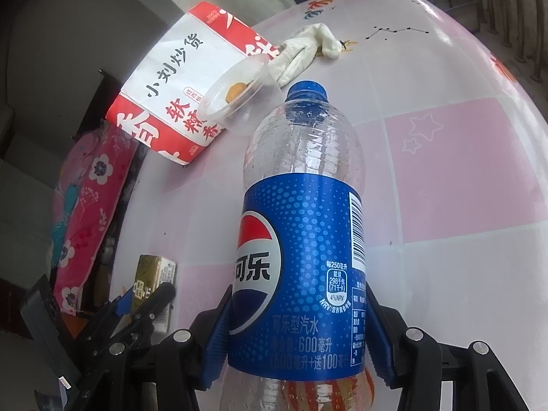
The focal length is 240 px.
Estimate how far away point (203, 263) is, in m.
0.21
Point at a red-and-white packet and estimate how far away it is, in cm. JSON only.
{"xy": [155, 105], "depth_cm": 18.7}
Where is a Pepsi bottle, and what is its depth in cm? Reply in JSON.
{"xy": [297, 391], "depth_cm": 7.3}
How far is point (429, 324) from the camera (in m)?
0.11
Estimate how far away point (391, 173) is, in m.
0.14
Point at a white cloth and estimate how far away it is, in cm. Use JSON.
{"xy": [299, 51], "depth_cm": 20.2}
